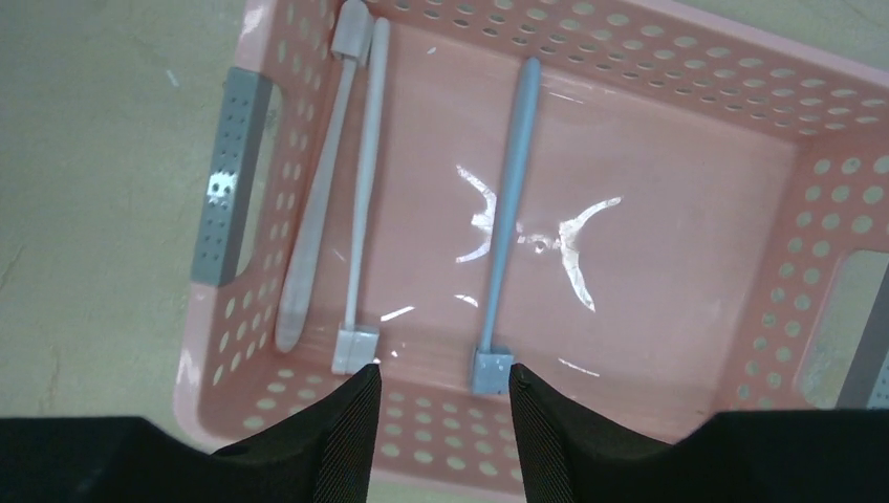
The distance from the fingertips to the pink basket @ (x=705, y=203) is 20.2cm.
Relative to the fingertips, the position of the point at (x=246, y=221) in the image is higher.
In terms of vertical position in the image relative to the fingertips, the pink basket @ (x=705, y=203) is further up.
